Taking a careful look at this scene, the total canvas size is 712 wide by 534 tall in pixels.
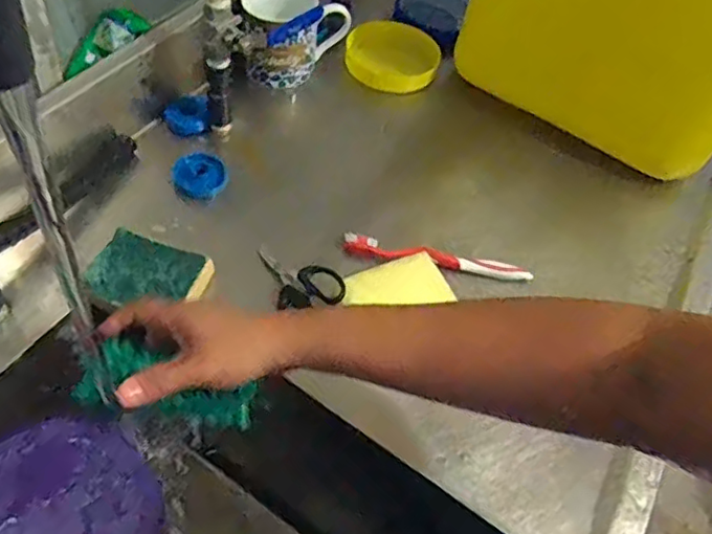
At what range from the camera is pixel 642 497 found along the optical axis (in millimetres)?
538

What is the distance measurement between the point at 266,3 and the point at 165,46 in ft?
0.45

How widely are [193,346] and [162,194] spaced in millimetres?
249

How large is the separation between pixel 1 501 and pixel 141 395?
96 millimetres

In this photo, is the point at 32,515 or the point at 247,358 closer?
the point at 32,515

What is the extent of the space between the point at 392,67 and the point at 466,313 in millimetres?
471

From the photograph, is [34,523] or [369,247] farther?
[369,247]

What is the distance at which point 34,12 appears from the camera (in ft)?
1.94

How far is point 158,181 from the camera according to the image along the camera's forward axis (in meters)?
0.64

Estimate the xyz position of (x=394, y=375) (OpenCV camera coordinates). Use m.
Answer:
(0.024, 0.068, 0.427)

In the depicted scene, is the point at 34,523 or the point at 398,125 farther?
the point at 398,125

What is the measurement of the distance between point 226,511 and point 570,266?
19.57 inches

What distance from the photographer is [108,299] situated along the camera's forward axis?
553 mm

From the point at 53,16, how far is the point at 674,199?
703 millimetres

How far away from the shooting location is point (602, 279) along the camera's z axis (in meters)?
0.74

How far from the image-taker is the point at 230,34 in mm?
598

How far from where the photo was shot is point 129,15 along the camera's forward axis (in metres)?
0.70

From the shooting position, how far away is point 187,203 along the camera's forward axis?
2.154ft

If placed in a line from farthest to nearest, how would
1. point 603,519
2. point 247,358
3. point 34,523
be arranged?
point 603,519
point 247,358
point 34,523

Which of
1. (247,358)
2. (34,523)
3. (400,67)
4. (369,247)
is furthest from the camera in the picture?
(400,67)

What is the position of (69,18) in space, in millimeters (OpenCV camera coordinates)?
(-312, -270, 657)

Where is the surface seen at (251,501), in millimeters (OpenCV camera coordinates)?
(-129, 282, 815)

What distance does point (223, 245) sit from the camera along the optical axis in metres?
0.66
